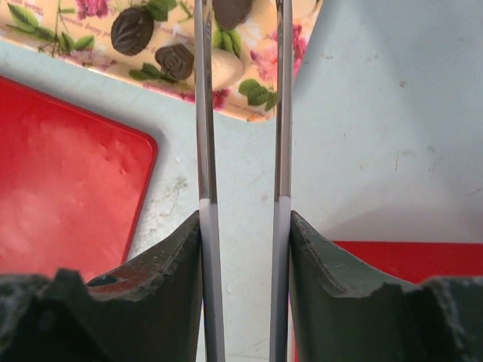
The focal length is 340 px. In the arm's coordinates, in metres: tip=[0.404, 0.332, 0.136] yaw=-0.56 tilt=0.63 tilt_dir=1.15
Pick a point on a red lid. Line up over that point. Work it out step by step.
Red lid: pixel (33, 170)
Spot straight below the gripper: (261, 157)
Offset right in the image ≈ -0.198 m
Offset up in the image ≈ -0.013 m
Image right, in the arm's axes = (cos(yaw), sin(yaw)) = (cos(-0.56), sin(-0.56)) = (0.847, -0.531)
Image up, in the arm's axes = (-sin(yaw), cos(yaw)) = (0.531, 0.847)
Move = offset right × image right + offset up × image up = -0.198 × (0.847, -0.531) + (-0.013) × (0.531, 0.847) = (-0.175, 0.094) m
Target = tip + move = (0.404, 0.332) + (-0.175, 0.094) = (0.229, 0.426) m
Distance to move = √((-0.175)² + 0.094²) = 0.199 m
Lined up to begin with (within 0.02 m)? 0.199 ≥ 0.02, so no
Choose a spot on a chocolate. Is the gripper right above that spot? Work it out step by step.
Chocolate: pixel (132, 30)
Spot straight below the gripper: (261, 157)
Offset right in the image ≈ -0.090 m
Offset up in the image ≈ 0.095 m
Image right, in the arm's axes = (cos(yaw), sin(yaw)) = (cos(-0.56), sin(-0.56)) = (0.847, -0.531)
Image up, in the arm's axes = (-sin(yaw), cos(yaw)) = (0.531, 0.847)
Move = offset right × image right + offset up × image up = -0.090 × (0.847, -0.531) + 0.095 × (0.531, 0.847) = (-0.026, 0.128) m
Target = tip + move = (0.404, 0.332) + (-0.026, 0.128) = (0.378, 0.460) m
Distance to move = √((-0.026)² + 0.128²) = 0.131 m
Lined up (within 0.02 m)? 0.131 ≥ 0.02, so no
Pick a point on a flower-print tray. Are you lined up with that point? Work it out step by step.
Flower-print tray: pixel (54, 20)
Spot straight below the gripper: (261, 157)
Offset right in the image ≈ -0.156 m
Offset up in the image ≈ 0.105 m
Image right, in the arm's axes = (cos(yaw), sin(yaw)) = (cos(-0.56), sin(-0.56)) = (0.847, -0.531)
Image up, in the arm's axes = (-sin(yaw), cos(yaw)) = (0.531, 0.847)
Move = offset right × image right + offset up × image up = -0.156 × (0.847, -0.531) + 0.105 × (0.531, 0.847) = (-0.076, 0.172) m
Target = tip + move = (0.404, 0.332) + (-0.076, 0.172) = (0.328, 0.504) m
Distance to move = √((-0.076)² + 0.172²) = 0.188 m
Lined up (within 0.02 m)? 0.188 ≥ 0.02, so no
